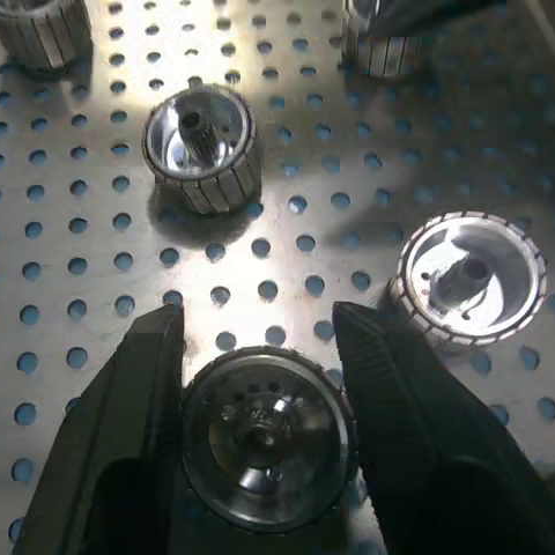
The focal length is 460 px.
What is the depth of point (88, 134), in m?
0.169
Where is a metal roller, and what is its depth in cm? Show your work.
Position in the image: (265, 437)
Edge pixels: (268, 347), (268, 531)
Span in the image = 531 - 347 = 184 px
Physical span ~ 4.0 cm
Depth = focal length * physical span / span in the image = 460 * 4.0 / 184 = 10.0 cm
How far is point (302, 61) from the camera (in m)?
0.180
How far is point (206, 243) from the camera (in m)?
0.151
